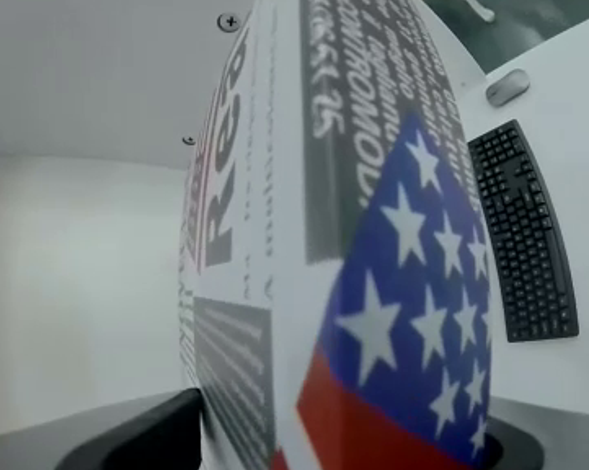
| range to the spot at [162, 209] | 25 cm |
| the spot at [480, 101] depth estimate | 46 cm |
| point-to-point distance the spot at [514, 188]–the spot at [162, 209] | 58 cm |
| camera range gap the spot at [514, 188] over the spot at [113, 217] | 15 cm |
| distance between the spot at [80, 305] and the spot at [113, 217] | 9 cm |
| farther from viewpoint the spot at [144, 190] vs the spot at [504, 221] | the spot at [504, 221] |
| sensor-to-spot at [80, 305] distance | 18 cm |
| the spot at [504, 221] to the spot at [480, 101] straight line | 29 cm |
